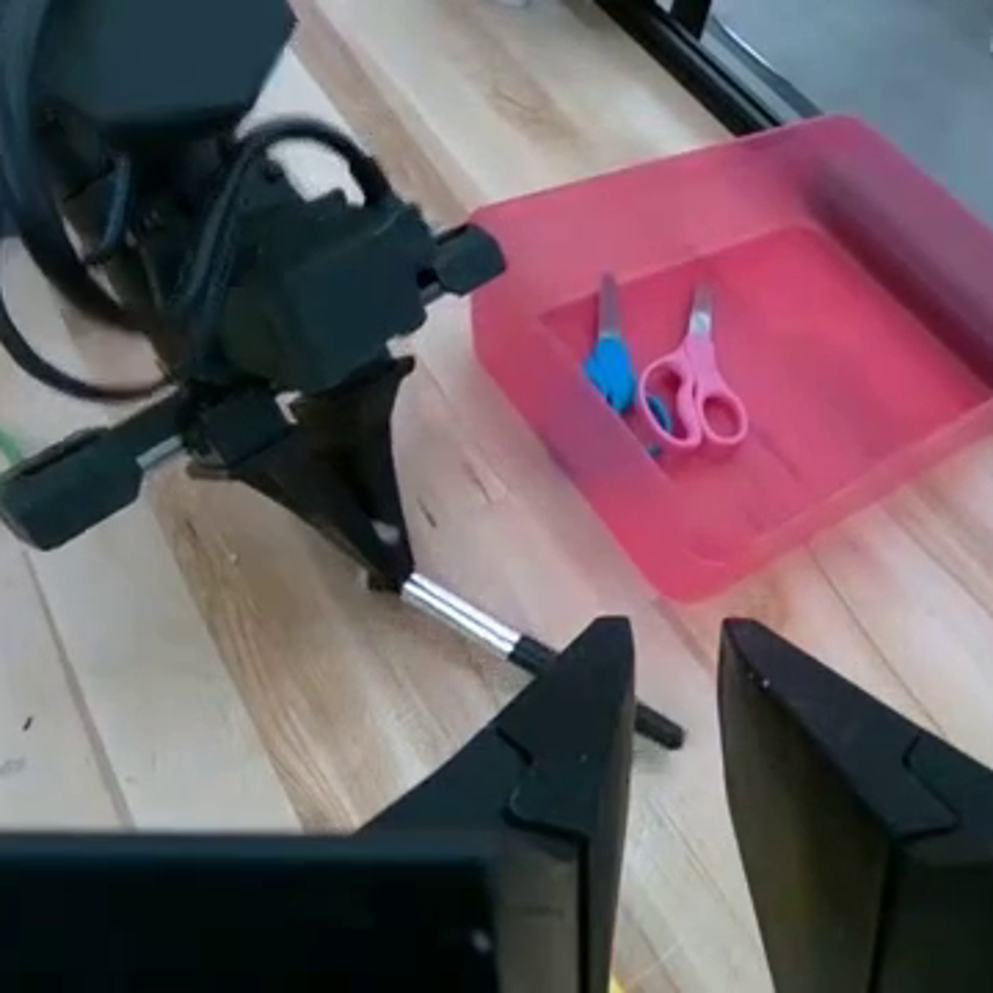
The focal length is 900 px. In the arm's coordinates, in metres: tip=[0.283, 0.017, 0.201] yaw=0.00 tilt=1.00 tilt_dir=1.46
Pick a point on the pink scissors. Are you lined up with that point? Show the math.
Pink scissors: at (682, 376)
Going straight down, the gripper lands at: (500, 963)
Offset right in the picture ≈ 0.068 m
Offset up in the picture ≈ 0.254 m
Picture right, in the arm's axes = (cos(yaw), sin(yaw)) = (cos(0.00), sin(0.00)) = (1.000, 0.000)
Picture up, in the arm's axes = (-sin(yaw), cos(yaw)) = (0.000, 1.000)
Move = offset right * picture right + offset up * picture up = 0.068 * (1.000, 0.000) + 0.254 * (0.000, 1.000) = (0.068, 0.254) m
Goal = tip + move = (0.283, 0.017) + (0.068, 0.254) = (0.351, 0.271) m
Length of the move = sqrt(0.068^2 + 0.254^2) = 0.263 m
Lined up (within 0.02 m)? 0.263 >= 0.02, so no
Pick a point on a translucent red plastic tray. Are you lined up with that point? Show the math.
Translucent red plastic tray: at (897, 329)
Going straight down, the gripper lands at: (500, 963)
Offset right in the picture ≈ 0.197 m
Offset up in the picture ≈ 0.323 m
Picture right, in the arm's axes = (cos(yaw), sin(yaw)) = (cos(0.00), sin(0.00)) = (1.000, 0.000)
Picture up, in the arm's axes = (-sin(yaw), cos(yaw)) = (0.000, 1.000)
Move = offset right * picture right + offset up * picture up = 0.197 * (1.000, 0.000) + 0.323 * (0.000, 1.000) = (0.197, 0.323) m
Goal = tip + move = (0.283, 0.017) + (0.197, 0.323) = (0.480, 0.340) m
Length of the move = sqrt(0.197^2 + 0.323^2) = 0.378 m
Lined up (within 0.02 m)? 0.378 >= 0.02, so no
